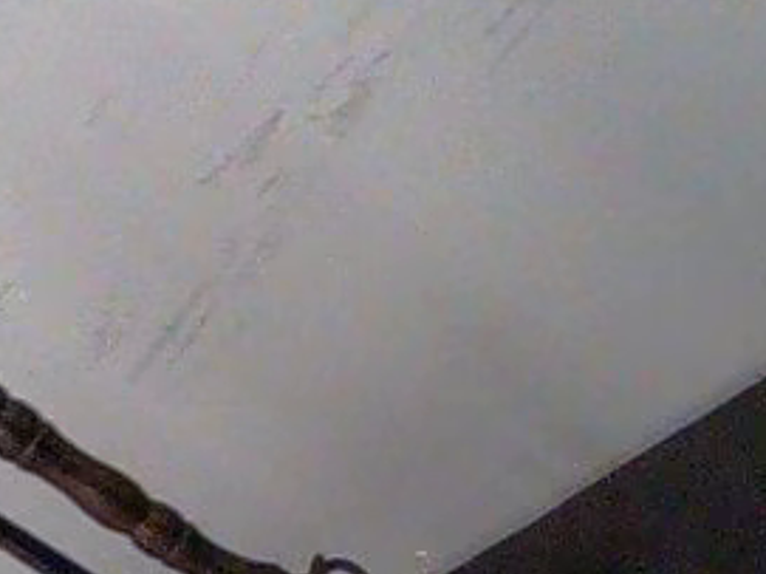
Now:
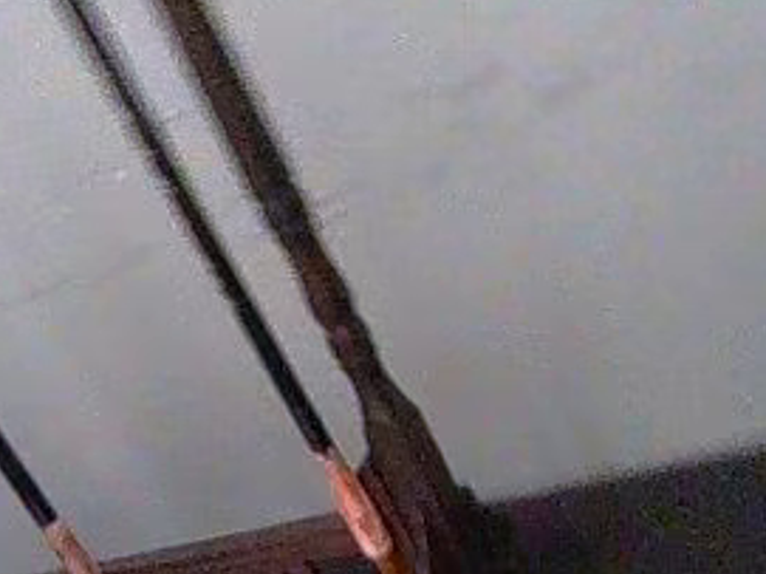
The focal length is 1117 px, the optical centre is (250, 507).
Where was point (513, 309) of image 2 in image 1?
[422, 341]
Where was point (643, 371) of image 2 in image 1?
[591, 348]
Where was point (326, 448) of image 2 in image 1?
out of view
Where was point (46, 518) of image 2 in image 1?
out of view
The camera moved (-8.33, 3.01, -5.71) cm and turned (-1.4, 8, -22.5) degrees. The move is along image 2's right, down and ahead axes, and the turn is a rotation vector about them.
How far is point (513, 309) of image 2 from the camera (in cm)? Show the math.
Match in image 1: (422, 341)
Lens distortion: small
Corrected for the turn = (422, 341) rotated by (1.4, -8, 22.5) degrees = (324, 364)
Parallax in x = 324 - 513 = -189 px
Pixels from centre = 324 - 250 = 74 px
Depth = (focal length × move right - pixels from centre × move ahead) / parallax = (1117 × (-8.33) - 74 × (-5.71)) / (-189) = (-9304.61 - (-422.54)) / (-189) = -8882.07 / (-189) = 47.0 cm
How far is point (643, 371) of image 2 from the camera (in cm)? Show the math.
Match in image 1: (591, 348)
Lens distortion: small
Corrected for the turn = (591, 348) rotated by (1.4, -8, 22.5) degrees = (469, 435)
Parallax in x = 469 - 643 = -174 px
Pixels from centre = 469 - 250 = 219 px
Depth = (focal length × move right - pixels from centre × move ahead) / parallax = (1117 × (-8.33) - 219 × (-5.71)) / (-174) = (-9304.61 - (-1250.49)) / (-174) = -8054.12 / (-174) = 46.3 cm
